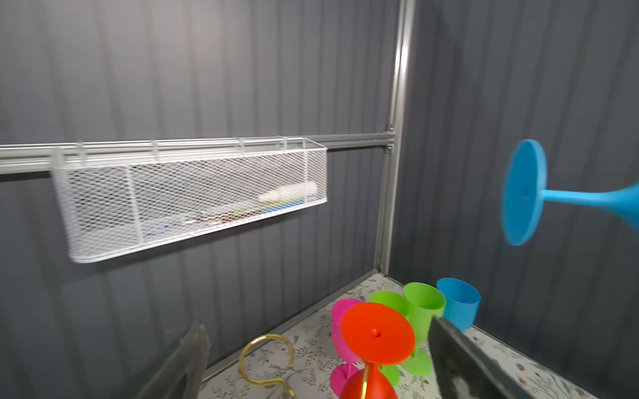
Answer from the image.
viewer distance to the spot at (x=520, y=279) (cm)	62.1
real distance the spot at (x=409, y=70) to the spot at (x=605, y=133) (cm)	46.1
range to the spot at (x=605, y=133) (cm)	47.0
point-to-point distance the spot at (x=520, y=279)–the spot at (x=415, y=369) (cm)	34.3
the spot at (x=409, y=70) camera depth (cm)	74.2
